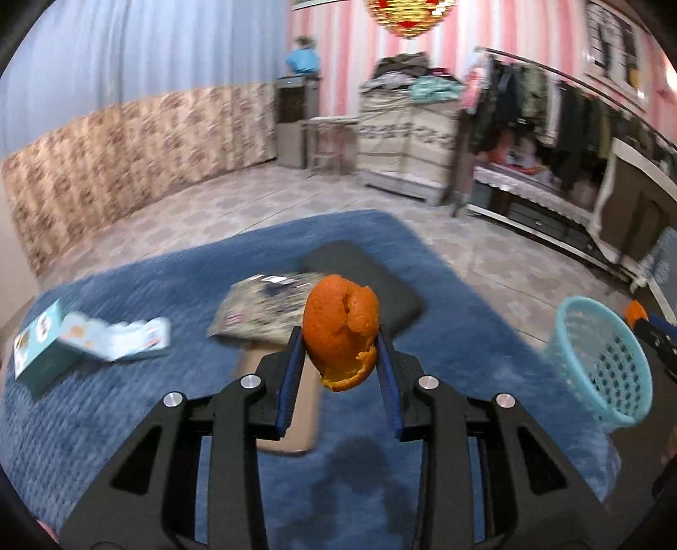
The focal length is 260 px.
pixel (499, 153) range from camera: 174 cm.
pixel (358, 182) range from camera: 220 cm.
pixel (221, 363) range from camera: 22 cm.
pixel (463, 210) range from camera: 192 cm.
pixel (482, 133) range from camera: 136 cm.
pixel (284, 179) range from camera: 231 cm.
